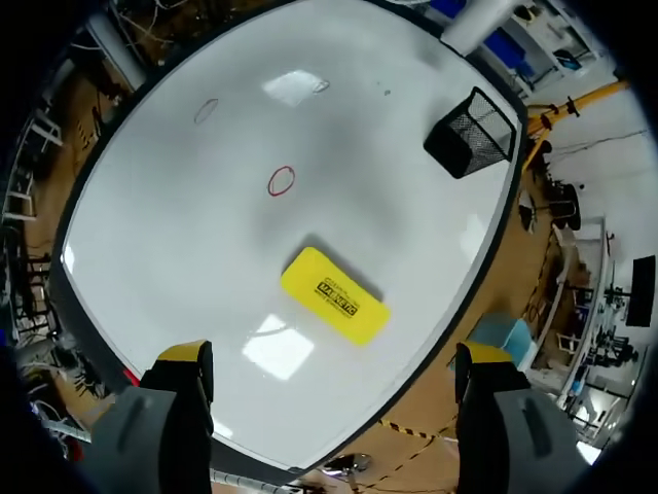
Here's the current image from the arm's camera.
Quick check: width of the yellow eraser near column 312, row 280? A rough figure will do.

Approximately 5 cm.

